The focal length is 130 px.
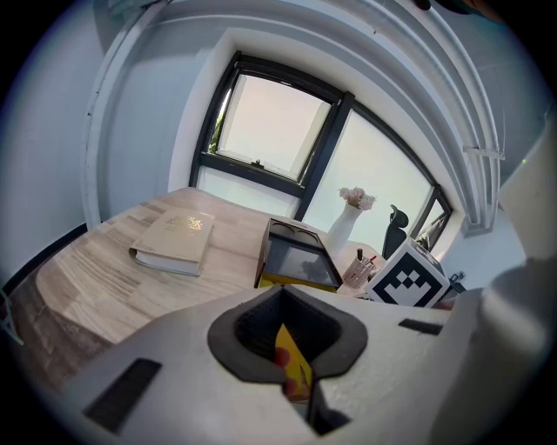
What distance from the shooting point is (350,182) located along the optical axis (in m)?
1.083

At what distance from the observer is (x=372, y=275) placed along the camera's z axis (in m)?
0.164

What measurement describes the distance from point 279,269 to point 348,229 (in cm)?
38.2

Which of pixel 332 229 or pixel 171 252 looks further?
pixel 332 229

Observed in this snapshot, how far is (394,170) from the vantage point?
104.0cm

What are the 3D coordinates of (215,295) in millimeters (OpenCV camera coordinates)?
(-129, 149, 229)

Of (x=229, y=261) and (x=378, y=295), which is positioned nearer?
(x=378, y=295)

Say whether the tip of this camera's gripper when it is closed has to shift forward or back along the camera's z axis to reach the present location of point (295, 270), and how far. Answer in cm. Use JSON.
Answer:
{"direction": "forward", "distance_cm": 18.7}

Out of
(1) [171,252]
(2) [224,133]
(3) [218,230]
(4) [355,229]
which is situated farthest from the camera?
(4) [355,229]

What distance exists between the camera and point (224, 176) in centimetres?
97.2

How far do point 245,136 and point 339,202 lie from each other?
1.022m

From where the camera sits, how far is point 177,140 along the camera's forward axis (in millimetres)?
572

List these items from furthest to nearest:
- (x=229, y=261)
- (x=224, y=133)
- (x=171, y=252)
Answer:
(x=224, y=133), (x=229, y=261), (x=171, y=252)

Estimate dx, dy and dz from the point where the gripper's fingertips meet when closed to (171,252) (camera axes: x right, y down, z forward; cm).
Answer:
(-22.4, 0.8, 10.9)

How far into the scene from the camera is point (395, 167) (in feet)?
3.358

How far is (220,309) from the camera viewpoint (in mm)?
63

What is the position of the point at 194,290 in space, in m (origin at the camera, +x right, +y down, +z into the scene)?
(-0.168, 0.137, 0.217)

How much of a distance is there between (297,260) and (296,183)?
0.785 metres

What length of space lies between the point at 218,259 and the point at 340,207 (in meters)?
1.163

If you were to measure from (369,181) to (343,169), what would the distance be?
31.2 centimetres

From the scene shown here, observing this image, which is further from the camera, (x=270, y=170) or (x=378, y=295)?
(x=270, y=170)

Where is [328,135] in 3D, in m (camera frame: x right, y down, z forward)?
(0.363, -0.647, 0.839)

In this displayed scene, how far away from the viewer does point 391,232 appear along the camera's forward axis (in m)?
0.846

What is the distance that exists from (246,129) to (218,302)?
48.86 inches

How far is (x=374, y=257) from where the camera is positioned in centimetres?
41.5

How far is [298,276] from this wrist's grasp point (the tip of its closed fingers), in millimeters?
189

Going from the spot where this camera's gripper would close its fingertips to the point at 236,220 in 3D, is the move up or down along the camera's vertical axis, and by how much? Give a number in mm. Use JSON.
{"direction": "up", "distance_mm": 61}
